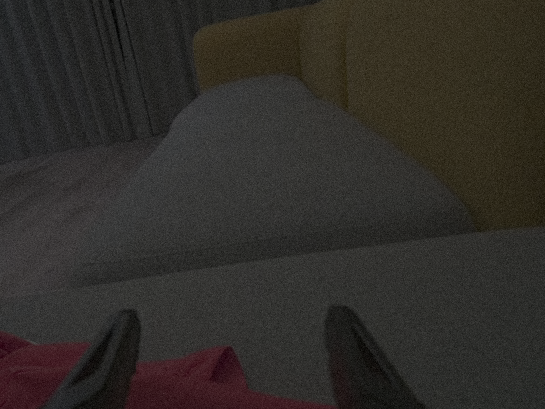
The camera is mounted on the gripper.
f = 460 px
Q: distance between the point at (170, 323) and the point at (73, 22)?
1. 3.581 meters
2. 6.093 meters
1. 3.581 meters
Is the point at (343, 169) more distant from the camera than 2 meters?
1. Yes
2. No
2. No
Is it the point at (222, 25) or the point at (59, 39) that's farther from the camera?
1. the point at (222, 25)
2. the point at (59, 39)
2. the point at (59, 39)
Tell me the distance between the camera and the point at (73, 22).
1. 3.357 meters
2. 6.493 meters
1. 3.357 meters
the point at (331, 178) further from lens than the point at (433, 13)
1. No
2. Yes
1. No
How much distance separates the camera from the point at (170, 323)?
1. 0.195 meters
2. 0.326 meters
2. 0.326 meters
